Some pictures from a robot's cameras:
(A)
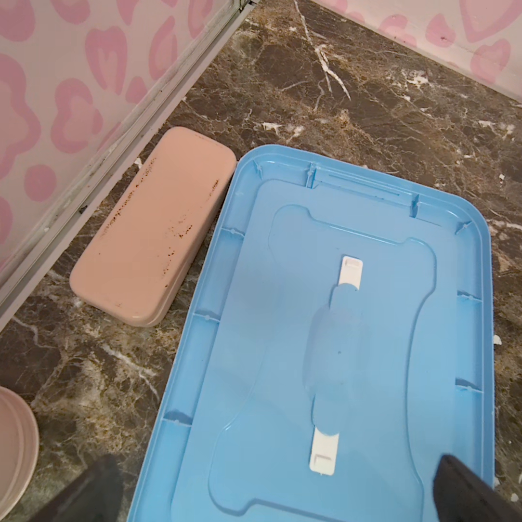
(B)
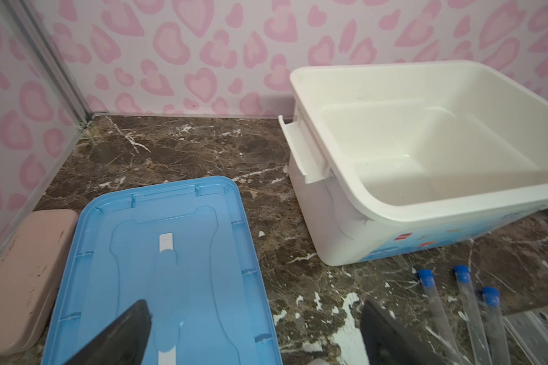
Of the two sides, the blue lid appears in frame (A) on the right.
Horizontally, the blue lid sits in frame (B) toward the left.
